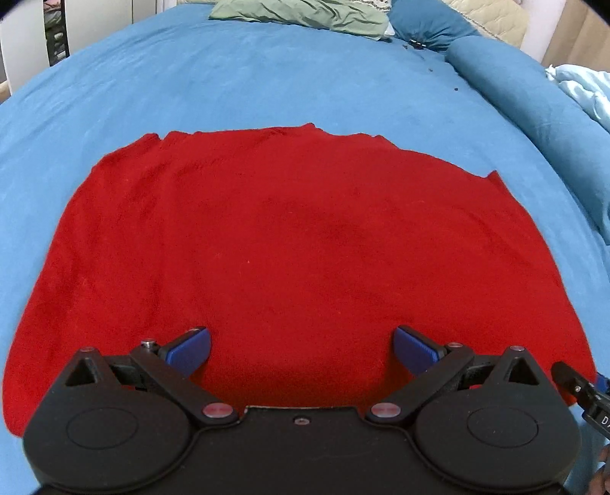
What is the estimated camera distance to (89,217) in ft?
0.524

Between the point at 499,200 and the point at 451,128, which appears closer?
the point at 499,200

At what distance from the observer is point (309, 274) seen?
0.515 ft

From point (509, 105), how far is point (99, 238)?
787mm

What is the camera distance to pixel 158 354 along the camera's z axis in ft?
0.303

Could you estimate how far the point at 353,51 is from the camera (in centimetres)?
52.4

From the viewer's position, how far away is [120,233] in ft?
0.518

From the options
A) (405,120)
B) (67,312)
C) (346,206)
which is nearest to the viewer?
(67,312)

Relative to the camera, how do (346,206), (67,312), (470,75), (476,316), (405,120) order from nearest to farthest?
1. (67,312)
2. (476,316)
3. (346,206)
4. (405,120)
5. (470,75)

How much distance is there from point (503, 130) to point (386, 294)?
523 mm

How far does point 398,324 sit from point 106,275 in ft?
0.563

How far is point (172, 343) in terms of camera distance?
0.331ft

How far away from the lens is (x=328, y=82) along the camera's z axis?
1.188ft

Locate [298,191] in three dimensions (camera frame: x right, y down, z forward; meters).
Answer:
(-0.002, -0.052, 0.191)

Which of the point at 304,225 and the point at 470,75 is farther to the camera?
the point at 470,75

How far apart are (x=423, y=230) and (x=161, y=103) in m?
0.314

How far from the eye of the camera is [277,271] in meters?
0.155

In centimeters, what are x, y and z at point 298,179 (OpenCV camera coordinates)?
(-0.2, -6.3, 20.0)

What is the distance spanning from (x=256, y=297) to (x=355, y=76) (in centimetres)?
44.6

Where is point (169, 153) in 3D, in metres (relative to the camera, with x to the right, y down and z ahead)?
(-0.112, -0.096, 0.208)

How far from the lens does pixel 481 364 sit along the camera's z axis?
0.083 m

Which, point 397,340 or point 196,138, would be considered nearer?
point 397,340
